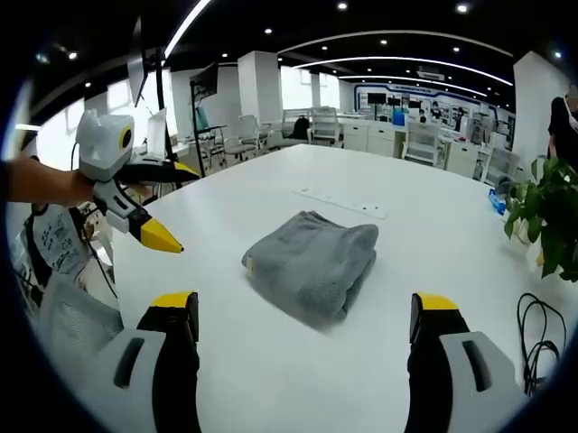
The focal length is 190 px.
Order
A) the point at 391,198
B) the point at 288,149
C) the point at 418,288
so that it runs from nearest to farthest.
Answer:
the point at 418,288, the point at 391,198, the point at 288,149

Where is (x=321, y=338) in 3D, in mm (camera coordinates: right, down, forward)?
(30, 171, 211)

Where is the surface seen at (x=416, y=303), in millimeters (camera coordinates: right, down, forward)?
(69, 54, 86)

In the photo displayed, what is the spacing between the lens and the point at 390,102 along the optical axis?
4.934 m

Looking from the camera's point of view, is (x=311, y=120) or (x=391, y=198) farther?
(x=311, y=120)

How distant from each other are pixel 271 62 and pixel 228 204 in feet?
17.119

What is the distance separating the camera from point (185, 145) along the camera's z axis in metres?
2.147

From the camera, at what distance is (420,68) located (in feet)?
11.804

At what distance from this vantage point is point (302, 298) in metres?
0.239

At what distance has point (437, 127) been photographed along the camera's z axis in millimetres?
1918

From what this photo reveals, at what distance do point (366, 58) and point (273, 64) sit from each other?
283.2 centimetres

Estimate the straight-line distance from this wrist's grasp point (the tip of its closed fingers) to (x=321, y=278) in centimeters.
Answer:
13.1

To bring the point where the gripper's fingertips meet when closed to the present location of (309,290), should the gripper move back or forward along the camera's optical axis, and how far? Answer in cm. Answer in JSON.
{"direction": "forward", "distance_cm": 11.3}

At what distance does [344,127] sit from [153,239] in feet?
10.525

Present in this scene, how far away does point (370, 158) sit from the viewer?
0.902 metres

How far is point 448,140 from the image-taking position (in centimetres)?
183.8

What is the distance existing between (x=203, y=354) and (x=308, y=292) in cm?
18.0

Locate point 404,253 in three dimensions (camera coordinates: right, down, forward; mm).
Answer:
(208, 86, 330)

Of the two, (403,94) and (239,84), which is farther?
(403,94)

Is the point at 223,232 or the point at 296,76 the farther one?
the point at 296,76

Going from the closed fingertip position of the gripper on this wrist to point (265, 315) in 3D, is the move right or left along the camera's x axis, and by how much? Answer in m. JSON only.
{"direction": "left", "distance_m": 0.061}

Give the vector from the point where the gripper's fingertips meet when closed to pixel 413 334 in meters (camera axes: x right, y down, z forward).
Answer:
(0.048, 0.009, -0.057)

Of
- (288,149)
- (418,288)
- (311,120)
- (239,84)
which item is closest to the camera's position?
(418,288)

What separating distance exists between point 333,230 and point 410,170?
0.614 meters

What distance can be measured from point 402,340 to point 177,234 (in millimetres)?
540

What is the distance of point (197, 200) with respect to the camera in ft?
1.975

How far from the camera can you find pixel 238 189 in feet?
2.129
